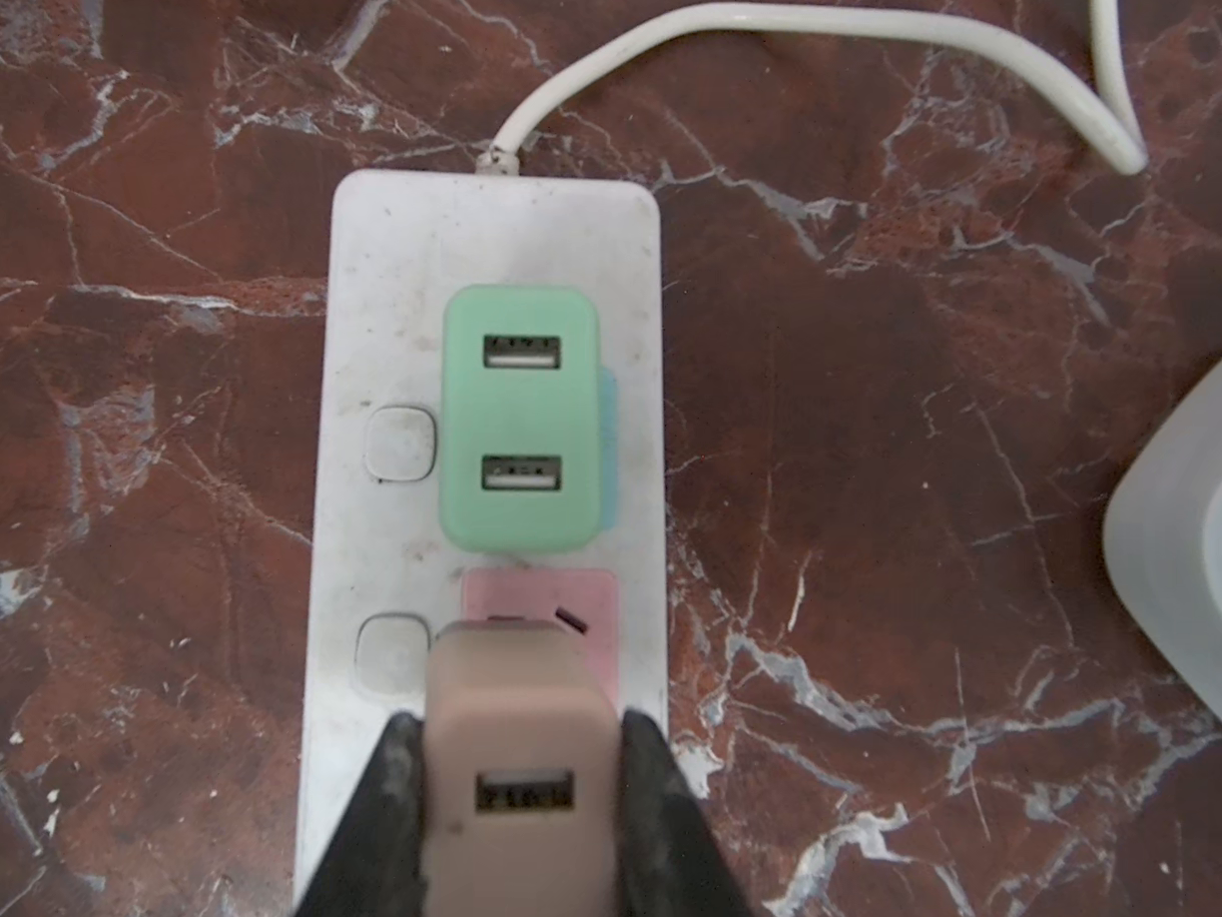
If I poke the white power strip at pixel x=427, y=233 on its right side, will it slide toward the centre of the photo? no
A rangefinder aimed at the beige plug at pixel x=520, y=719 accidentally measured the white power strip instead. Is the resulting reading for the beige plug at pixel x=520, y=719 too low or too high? too high
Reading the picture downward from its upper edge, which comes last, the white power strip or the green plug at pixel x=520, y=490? the green plug
